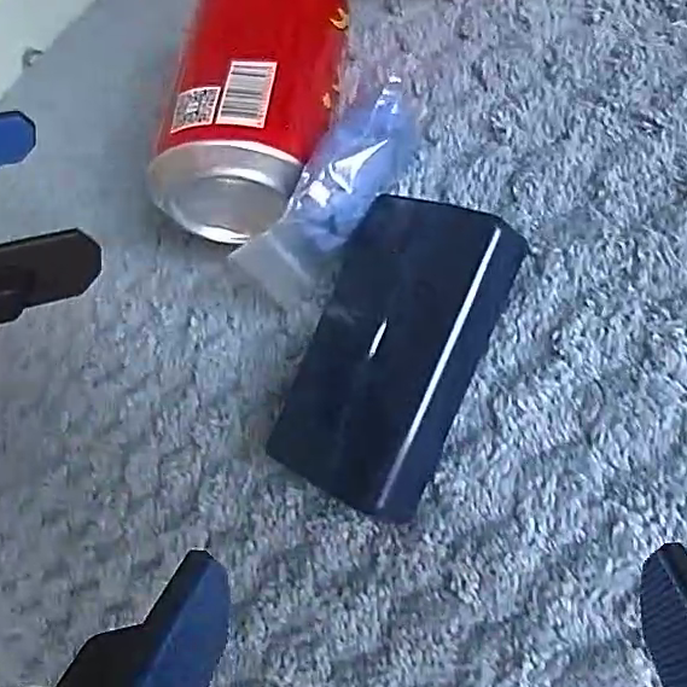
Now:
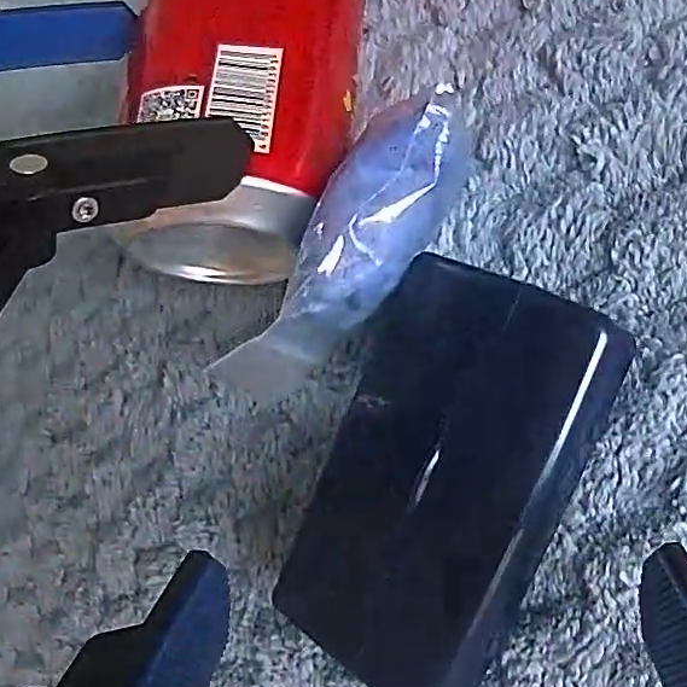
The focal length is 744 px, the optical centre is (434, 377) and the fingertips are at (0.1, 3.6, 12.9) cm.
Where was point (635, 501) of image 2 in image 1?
[529, 352]
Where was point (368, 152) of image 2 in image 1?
[342, 125]
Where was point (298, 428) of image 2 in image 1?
[293, 338]
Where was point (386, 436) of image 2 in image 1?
[351, 332]
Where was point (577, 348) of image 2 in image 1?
[481, 240]
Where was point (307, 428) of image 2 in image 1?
[299, 337]
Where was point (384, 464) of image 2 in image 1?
[348, 350]
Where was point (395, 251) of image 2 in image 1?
[361, 188]
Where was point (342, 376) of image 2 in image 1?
[324, 295]
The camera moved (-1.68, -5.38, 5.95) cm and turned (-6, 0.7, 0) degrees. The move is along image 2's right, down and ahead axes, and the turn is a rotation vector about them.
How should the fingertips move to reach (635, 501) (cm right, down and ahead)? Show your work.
Match in image 1: (529, 352)
Lens distortion: small
With the camera's turn undone = (529, 352) rotated by (6, -0.7, 0) degrees = (521, 274)
Parallax in y = 274 − 501 = -227 px
Pixels from centre = 274 − 377 = -103 px
Depth = (focal length × move down − pixels from centre × move ahead) / parallax = (744 × (-5.38) − (-103) × 5.95) / (-227) = (-4002.72 − (-612.85)) / (-227) = -3389.87 / (-227) = 14.9 cm
Right of the camera ≈ 4.2 cm
Down from the camera ≈ 2.6 cm
Offset = (right, down, depth) − fingertips = (4.2, 2.6, 14.9) − (0.1, 3.6, 12.9) = (4.1, -1.0, 2.0) cm
Would closing now pinch that exact spot? no
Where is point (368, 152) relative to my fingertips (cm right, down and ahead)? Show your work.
Match in image 1: (342, 125)
Lens distortion: too large to triangulate
Depth ≈ 15.0 cm
Right of the camera ≈ -1.4 cm
Down from the camera ≈ -4.7 cm
Offset = (right, down, depth) − fingertips = (-1.4, -4.7, 15.0) − (0.1, 3.6, 12.9) = (-1.5, -8.3, 2.1) cm
Would closing now pinch that exact spot? no
